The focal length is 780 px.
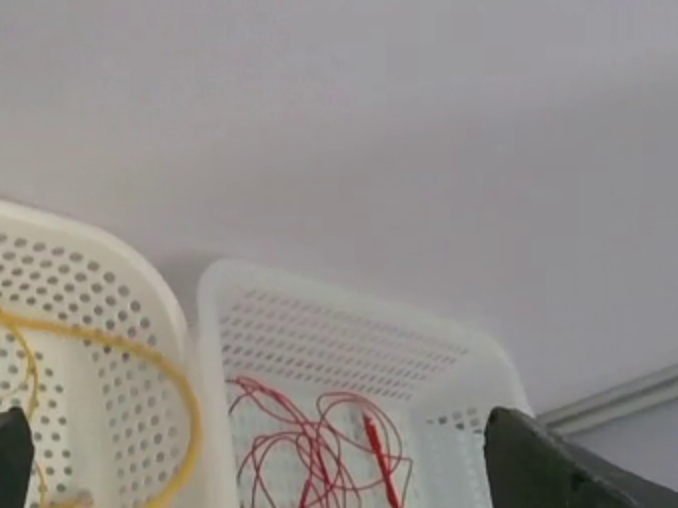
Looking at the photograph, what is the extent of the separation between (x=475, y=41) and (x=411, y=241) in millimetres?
173

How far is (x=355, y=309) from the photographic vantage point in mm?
574

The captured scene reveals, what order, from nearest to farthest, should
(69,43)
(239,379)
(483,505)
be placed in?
(69,43)
(239,379)
(483,505)

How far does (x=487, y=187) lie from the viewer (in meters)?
0.486

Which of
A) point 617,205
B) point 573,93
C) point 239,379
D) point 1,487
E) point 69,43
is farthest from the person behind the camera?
point 239,379

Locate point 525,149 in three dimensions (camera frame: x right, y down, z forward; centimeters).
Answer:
(10.3, -5.8, 45.8)

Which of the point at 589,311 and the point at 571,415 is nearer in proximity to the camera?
the point at 589,311

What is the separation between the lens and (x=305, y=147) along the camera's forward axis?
424 millimetres

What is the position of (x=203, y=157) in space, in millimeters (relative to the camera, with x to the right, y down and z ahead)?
(-73, -51, 416)

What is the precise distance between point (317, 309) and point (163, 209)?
0.151 m

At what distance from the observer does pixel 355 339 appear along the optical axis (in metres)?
0.605

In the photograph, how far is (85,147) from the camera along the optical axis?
0.392m

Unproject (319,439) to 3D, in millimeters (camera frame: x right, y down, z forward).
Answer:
(-16, 148, 615)

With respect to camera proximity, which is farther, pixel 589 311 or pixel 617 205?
pixel 589 311

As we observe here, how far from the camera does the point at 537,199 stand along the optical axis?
50.7 cm

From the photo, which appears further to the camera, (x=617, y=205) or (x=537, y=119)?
(x=617, y=205)

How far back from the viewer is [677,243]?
1.922ft

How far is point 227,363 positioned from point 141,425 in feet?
0.381

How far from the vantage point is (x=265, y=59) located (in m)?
0.366

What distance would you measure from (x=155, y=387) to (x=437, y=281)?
8.93 inches

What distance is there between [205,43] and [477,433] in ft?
1.561

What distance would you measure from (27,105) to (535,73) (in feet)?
0.805

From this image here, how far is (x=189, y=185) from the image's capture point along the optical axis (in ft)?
1.426
